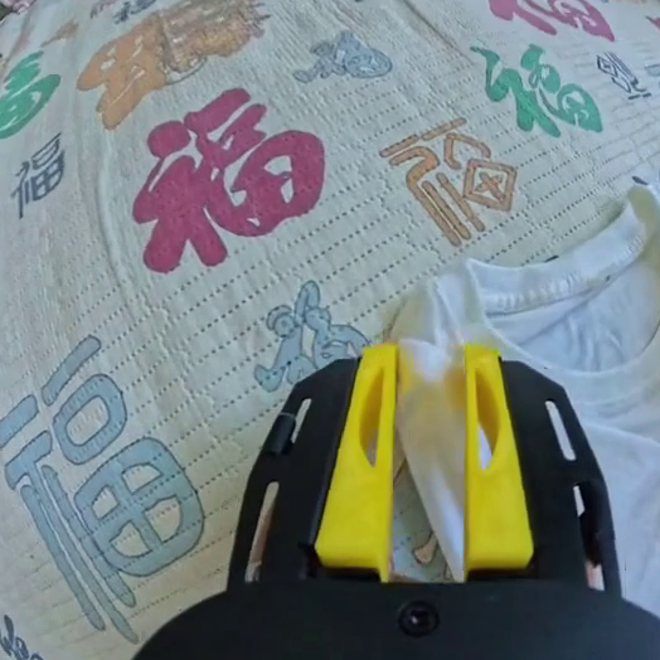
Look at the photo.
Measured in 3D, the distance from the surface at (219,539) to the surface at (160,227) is 17.6 centimetres.
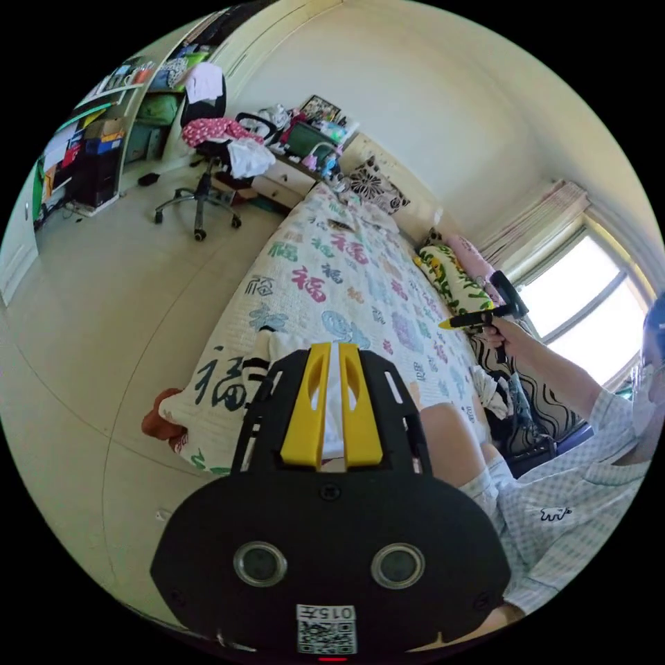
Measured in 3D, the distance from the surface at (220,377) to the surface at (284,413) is 28.4 centimetres.
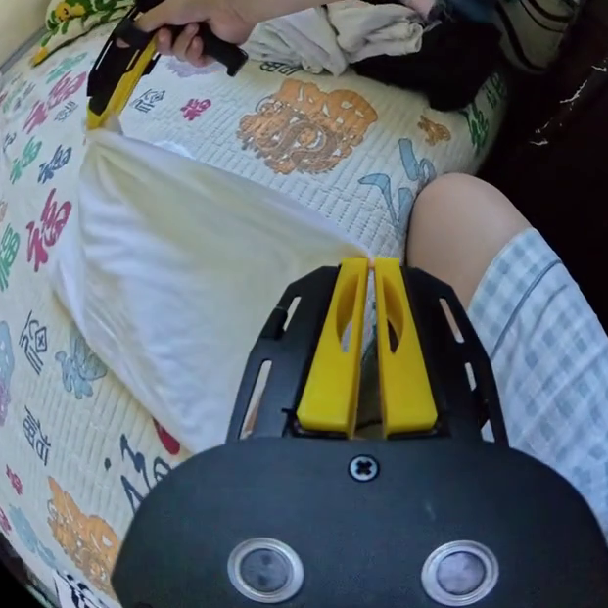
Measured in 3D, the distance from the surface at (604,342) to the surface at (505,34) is 62.3 centimetres.
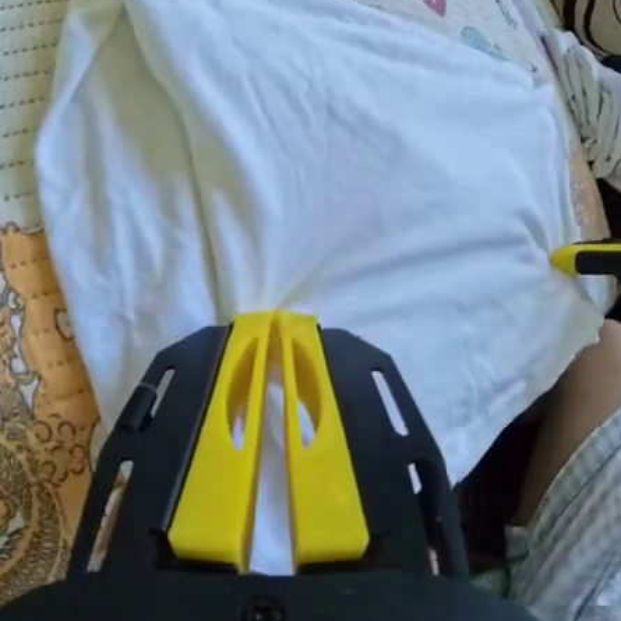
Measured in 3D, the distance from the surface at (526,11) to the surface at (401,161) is 59.7 centimetres.
